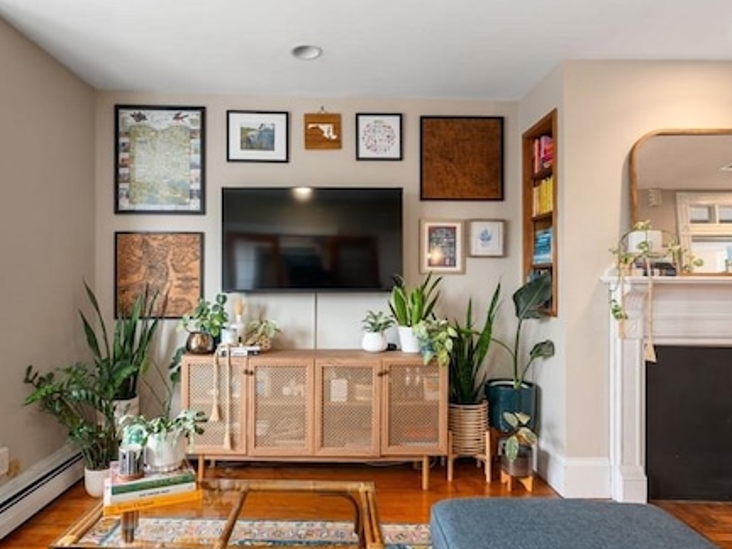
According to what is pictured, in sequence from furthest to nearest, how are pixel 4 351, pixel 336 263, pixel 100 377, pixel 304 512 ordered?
pixel 336 263
pixel 100 377
pixel 4 351
pixel 304 512

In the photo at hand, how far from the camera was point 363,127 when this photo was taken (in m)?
3.32

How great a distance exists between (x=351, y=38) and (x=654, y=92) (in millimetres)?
1732

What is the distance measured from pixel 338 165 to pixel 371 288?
0.88m

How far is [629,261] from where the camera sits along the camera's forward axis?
2.71 m

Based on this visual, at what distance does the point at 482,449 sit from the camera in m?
2.98

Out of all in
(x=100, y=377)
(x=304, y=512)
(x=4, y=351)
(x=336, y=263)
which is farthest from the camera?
(x=336, y=263)

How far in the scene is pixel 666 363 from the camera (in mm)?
2788

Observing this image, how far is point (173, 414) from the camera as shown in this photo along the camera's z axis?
3.14 m

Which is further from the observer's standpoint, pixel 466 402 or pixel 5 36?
pixel 466 402

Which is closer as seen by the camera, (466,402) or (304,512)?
(304,512)

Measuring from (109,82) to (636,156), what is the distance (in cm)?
318

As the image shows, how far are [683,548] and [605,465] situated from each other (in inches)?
65.7

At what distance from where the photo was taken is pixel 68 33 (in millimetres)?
2349

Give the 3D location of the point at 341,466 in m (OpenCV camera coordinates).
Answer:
(-0.17, 1.25, 3.09)

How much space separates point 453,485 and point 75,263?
2.67m

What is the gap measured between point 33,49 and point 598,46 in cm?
300

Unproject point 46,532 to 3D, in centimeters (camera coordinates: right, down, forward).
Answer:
(-151, 122, 211)

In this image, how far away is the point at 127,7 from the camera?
2148mm

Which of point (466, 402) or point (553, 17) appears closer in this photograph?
point (553, 17)

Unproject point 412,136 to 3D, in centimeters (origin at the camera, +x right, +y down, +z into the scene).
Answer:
(30, -95, 338)

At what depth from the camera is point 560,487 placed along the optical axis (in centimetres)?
281

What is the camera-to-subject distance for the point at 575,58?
111 inches
